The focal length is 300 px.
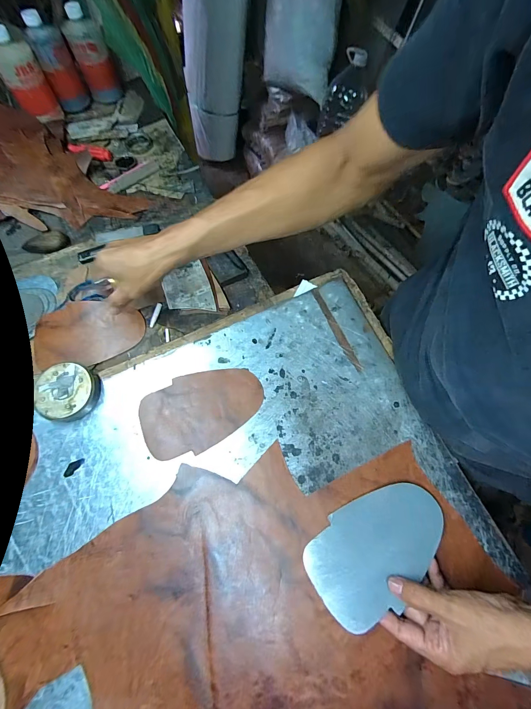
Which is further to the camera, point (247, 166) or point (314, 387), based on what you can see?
point (247, 166)

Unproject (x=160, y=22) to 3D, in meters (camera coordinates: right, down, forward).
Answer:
(-0.255, -0.808, 0.739)

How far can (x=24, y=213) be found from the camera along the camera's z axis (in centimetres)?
56.8

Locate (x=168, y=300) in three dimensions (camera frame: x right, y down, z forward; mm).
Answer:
(-153, -85, 480)

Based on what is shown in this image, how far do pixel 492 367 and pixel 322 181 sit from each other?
244mm

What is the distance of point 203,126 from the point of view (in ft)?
5.488

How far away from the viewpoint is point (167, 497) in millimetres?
373

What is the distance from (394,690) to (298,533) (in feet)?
0.543

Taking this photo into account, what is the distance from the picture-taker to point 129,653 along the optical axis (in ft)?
1.038

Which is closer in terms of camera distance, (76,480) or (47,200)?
(76,480)

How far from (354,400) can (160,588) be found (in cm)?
31.7

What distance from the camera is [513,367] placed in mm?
240

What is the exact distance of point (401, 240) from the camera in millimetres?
1515

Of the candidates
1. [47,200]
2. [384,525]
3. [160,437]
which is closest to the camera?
[384,525]

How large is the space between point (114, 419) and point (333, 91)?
1607 mm

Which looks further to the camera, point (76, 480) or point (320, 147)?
point (76, 480)

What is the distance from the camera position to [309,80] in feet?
4.288

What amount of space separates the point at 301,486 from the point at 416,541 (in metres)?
0.138

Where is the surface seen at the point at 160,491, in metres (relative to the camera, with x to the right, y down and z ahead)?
(-0.130, 0.170, 0.376)

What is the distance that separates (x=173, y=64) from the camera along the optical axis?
0.819 metres

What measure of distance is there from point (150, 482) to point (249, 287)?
12.73 inches

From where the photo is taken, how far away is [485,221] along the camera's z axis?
0.725 ft

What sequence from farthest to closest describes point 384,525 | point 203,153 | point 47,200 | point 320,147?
point 203,153 > point 47,200 > point 384,525 > point 320,147
